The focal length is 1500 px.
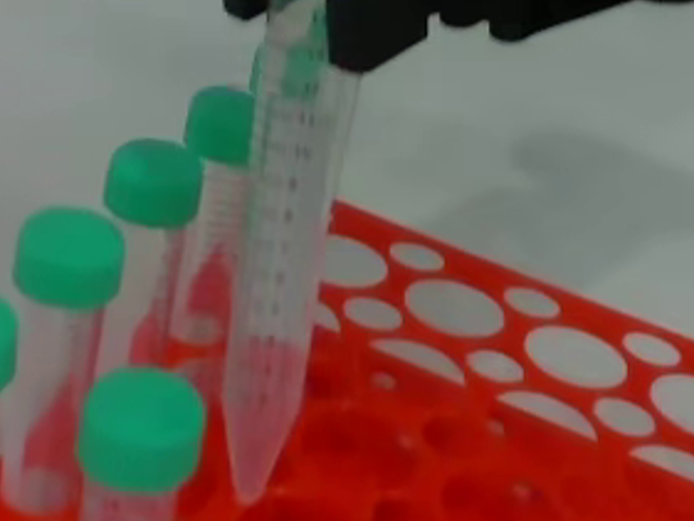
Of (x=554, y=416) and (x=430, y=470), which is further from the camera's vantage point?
(x=554, y=416)

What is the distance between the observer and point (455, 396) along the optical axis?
1.355ft

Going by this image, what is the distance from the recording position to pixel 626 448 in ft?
1.32

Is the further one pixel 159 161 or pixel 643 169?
pixel 643 169

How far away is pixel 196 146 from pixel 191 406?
10.3 centimetres

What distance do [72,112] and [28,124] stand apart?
0.02m

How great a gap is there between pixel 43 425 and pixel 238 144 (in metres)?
0.08

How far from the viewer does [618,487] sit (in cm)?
38.6

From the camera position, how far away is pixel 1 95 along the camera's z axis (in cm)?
57.4

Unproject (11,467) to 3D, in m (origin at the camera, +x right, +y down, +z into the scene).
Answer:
(-0.069, 0.043, 0.318)

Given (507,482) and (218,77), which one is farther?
(218,77)

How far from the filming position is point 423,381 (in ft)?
1.37

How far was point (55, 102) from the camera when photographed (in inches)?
22.77

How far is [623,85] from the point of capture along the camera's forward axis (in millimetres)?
710

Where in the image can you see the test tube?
(282, 255)

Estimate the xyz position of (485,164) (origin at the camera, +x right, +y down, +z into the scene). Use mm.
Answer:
(57, -39, 615)

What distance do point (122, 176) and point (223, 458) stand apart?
71 mm

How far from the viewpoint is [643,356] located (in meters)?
0.47
